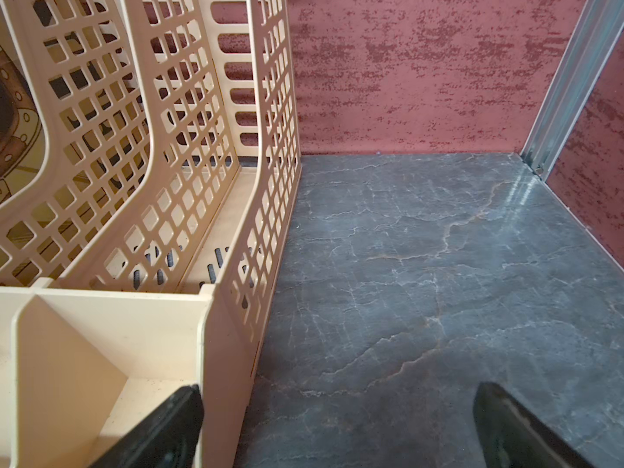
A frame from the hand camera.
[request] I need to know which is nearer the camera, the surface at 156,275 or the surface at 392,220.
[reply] surface at 156,275
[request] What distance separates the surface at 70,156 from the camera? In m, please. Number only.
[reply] 0.259
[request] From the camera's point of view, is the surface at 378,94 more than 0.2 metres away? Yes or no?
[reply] Yes
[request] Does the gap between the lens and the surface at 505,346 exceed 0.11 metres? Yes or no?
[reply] Yes
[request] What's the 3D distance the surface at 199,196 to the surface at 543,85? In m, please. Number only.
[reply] 0.460
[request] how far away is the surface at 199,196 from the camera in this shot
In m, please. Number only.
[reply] 0.296
